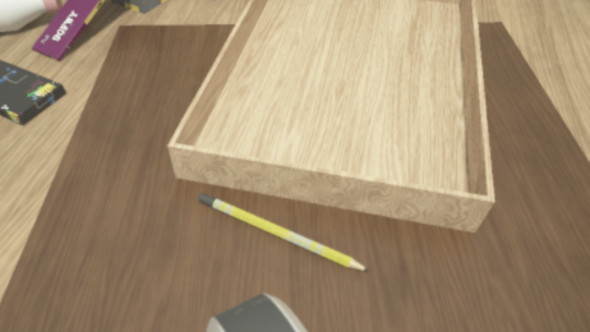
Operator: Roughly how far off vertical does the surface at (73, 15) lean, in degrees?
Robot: 67°
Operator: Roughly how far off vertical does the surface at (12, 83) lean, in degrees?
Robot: 90°
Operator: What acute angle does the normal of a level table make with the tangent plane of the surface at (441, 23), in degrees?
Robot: 90°
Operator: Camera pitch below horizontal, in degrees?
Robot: 46°
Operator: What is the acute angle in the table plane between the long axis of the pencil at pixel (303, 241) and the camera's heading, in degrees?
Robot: 66°
